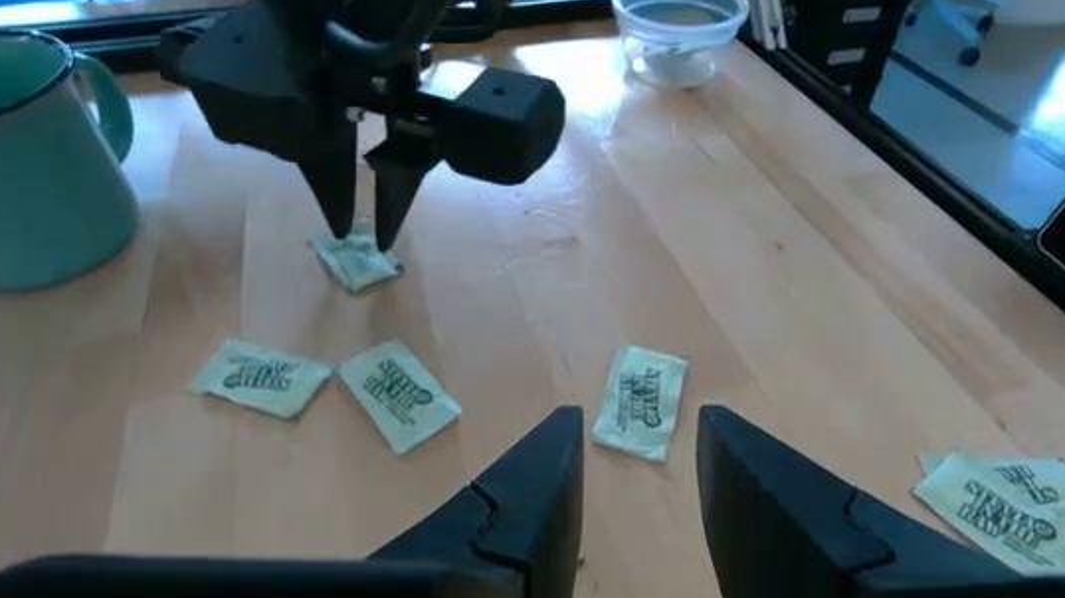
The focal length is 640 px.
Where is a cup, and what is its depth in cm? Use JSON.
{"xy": [30, 204], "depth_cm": 31.4}
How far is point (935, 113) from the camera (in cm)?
212.2
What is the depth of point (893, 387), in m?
0.303
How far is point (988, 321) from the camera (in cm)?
33.5
